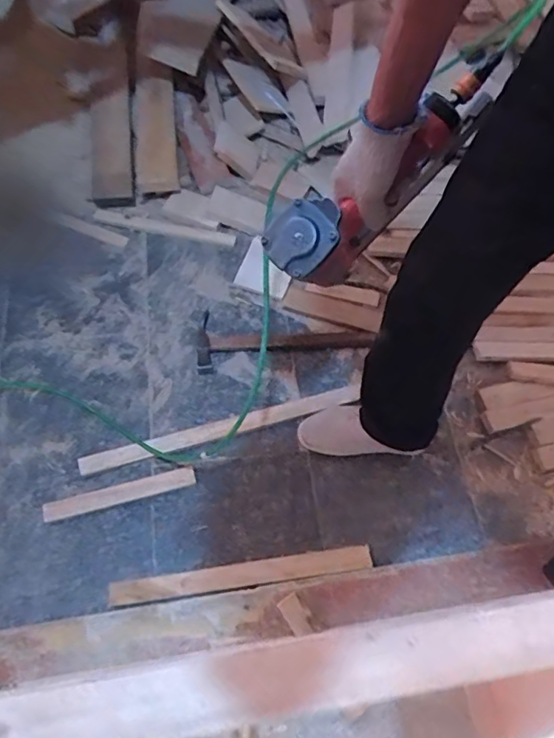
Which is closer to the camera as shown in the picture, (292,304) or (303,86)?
(292,304)

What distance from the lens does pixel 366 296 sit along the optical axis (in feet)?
4.063

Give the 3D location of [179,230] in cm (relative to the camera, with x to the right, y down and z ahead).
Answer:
(-24.0, -33.9, 129.7)

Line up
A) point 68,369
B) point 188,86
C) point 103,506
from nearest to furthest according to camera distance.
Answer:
point 103,506 → point 68,369 → point 188,86

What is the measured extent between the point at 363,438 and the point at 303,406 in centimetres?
14.6

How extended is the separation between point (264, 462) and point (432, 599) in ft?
1.261

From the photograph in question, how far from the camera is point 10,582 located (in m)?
0.933

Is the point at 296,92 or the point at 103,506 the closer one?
the point at 103,506

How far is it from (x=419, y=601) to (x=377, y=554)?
102mm

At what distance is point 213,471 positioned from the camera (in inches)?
40.48

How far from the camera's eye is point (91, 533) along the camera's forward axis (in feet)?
3.213

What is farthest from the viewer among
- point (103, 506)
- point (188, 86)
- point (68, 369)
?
point (188, 86)

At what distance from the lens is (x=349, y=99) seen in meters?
1.296

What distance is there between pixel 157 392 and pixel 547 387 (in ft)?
2.728

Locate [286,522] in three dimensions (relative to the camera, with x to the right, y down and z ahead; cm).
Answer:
(1.9, 28.7, 98.6)

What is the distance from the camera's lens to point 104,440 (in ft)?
3.541

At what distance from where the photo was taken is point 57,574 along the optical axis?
36.83 inches

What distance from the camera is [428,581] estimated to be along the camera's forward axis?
931mm

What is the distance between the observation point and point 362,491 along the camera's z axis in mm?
1009

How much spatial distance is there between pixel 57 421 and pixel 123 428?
133mm

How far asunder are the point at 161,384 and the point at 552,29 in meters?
0.879

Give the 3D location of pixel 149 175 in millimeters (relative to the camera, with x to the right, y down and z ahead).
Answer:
(-302, -459, 1258)
